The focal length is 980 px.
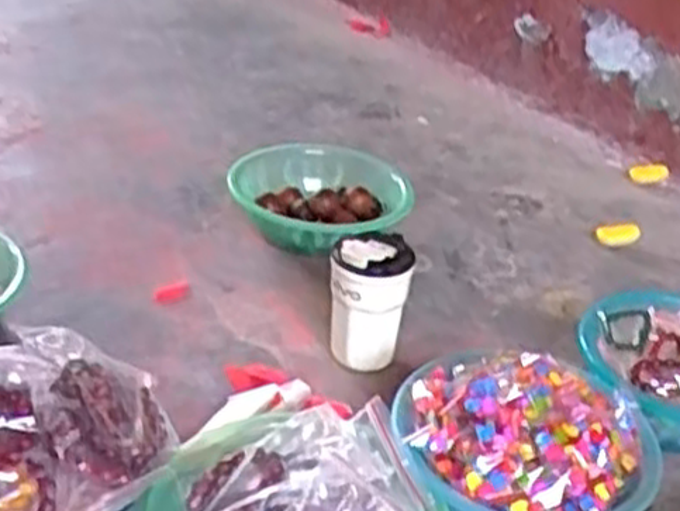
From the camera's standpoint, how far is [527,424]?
847 mm

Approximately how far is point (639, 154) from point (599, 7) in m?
0.248

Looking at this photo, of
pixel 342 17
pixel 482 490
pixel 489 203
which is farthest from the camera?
pixel 342 17

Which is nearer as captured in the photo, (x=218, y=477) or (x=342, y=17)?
(x=218, y=477)

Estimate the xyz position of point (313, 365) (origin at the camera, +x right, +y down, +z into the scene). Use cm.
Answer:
(-2.9, 11.7, 104.5)

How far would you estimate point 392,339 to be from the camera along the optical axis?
1.050 metres

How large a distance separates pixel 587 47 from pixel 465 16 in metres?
0.272

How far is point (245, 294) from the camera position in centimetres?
115.7

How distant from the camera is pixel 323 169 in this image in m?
1.340

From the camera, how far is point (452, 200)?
141.8 cm

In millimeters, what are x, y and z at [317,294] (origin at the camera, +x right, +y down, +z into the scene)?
(-25, 44, 1105)

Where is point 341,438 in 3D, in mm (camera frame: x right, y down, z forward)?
(1, 158, 840)

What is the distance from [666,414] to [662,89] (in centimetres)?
73.2

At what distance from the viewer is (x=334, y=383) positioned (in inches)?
41.30

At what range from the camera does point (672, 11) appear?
147.9 centimetres

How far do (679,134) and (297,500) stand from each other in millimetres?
1015

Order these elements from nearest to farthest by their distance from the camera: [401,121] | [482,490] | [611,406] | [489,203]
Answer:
1. [482,490]
2. [611,406]
3. [489,203]
4. [401,121]

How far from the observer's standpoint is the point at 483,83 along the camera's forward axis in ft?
5.859

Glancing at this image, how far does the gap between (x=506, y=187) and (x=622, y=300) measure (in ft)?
1.382

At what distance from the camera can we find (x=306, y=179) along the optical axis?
4.442 ft

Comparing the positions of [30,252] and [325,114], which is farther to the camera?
[325,114]

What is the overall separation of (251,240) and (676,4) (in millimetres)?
732
